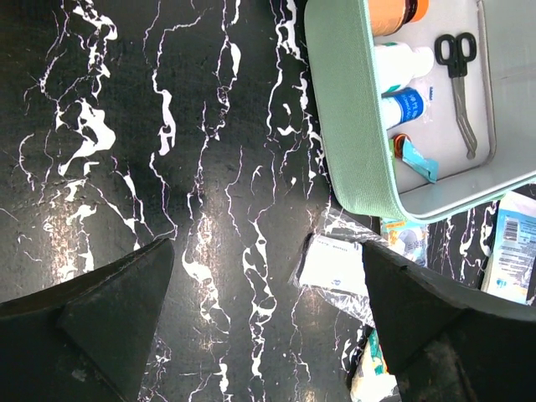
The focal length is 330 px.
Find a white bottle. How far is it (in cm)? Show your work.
Position in the image: (400, 63)
Endpoints: (403, 43), (407, 85)
Size in pixels = sqrt((407 - 403)^2 + (85 - 43)^2) = 42 px
Physical size: about 3.7 cm
Distance from the camera = focal length * physical size / size in pixels = 330 * 3.7 / 42 = 29.1 cm
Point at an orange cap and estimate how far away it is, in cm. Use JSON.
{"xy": [417, 16], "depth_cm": 31.0}
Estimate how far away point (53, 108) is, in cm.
23.4
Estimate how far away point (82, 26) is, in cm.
23.6
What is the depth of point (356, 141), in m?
0.276
